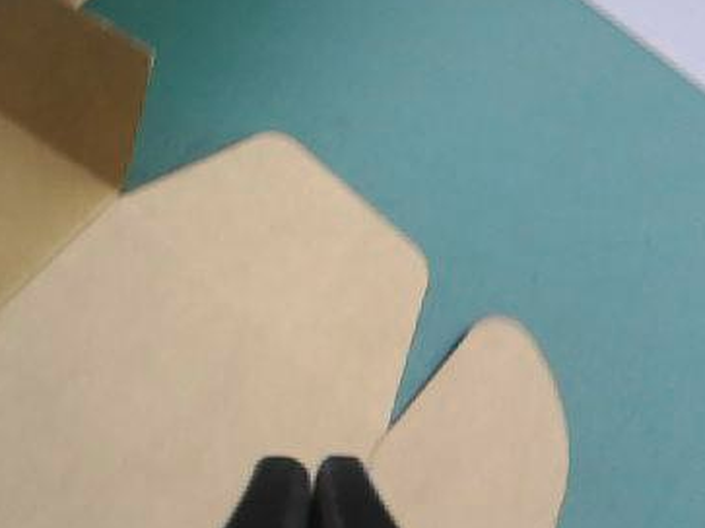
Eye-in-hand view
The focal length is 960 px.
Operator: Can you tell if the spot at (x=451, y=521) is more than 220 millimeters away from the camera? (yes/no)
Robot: yes
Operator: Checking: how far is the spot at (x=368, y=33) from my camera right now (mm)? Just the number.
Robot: 577
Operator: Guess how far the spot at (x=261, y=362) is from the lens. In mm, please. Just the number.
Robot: 475
